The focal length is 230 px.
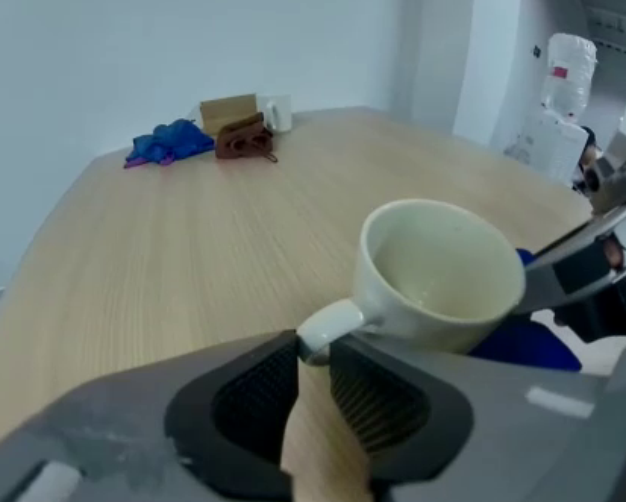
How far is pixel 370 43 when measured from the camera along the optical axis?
0.574m

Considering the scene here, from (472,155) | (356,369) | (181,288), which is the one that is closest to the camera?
(356,369)

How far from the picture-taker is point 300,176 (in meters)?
0.335

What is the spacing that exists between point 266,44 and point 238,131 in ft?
1.207

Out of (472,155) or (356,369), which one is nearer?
(356,369)

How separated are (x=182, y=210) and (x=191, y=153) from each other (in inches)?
8.11

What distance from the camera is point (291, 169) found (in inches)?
13.89

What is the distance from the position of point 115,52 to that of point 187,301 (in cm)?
66.5

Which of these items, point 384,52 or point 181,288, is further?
point 384,52

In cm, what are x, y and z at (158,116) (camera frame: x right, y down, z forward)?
(-42.6, -35.6, 47.9)

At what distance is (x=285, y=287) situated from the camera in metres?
0.196

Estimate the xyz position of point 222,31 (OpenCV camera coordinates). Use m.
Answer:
(-0.239, -0.569, 0.406)

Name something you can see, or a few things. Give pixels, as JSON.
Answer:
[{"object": "mug", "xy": [440, 275]}]

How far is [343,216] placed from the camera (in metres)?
0.269

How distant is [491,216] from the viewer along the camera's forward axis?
0.909 ft

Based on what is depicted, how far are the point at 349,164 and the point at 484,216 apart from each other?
22.5 cm

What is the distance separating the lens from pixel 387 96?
73.5 centimetres

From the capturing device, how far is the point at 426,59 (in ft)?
2.098
